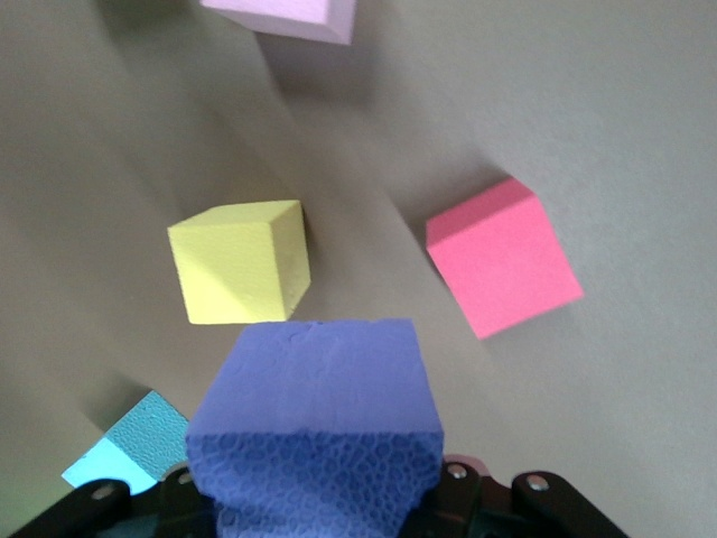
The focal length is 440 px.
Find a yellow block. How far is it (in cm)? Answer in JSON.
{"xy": [240, 254], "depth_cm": 23.5}
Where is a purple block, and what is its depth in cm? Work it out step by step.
Position in the image: (315, 434)
Opposite edges: (188, 428), (440, 428)
Size in the image = 440 - 188 = 252 px
Real size ≈ 5.9 cm
Depth = focal length · real size / size in the image = 440 · 5.9 / 252 = 10.3 cm
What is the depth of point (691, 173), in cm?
24.7
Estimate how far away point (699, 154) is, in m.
0.244
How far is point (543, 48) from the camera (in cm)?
23.7
